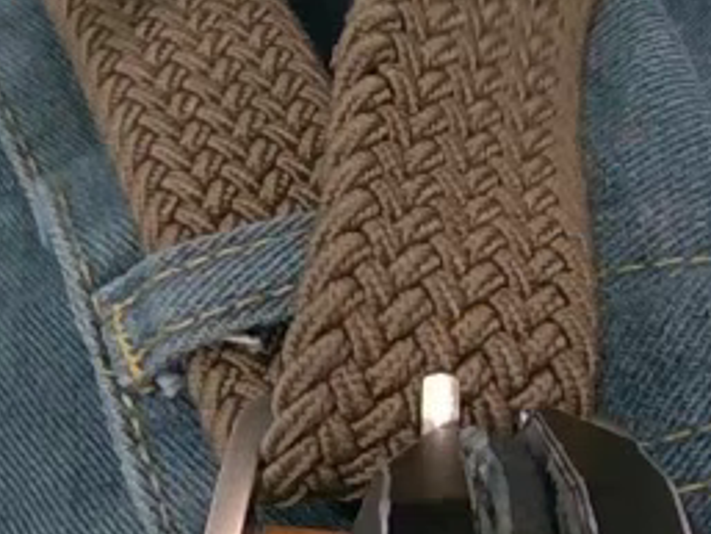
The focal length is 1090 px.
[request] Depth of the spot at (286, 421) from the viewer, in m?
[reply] 0.099 metres
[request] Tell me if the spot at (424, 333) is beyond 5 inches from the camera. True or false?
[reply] False
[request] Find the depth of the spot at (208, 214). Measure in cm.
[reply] 12.8 centimetres
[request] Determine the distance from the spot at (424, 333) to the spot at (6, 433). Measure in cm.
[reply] 8.3 centimetres
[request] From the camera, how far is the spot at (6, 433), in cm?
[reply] 15.7 centimetres
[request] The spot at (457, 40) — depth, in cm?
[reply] 11.7 centimetres
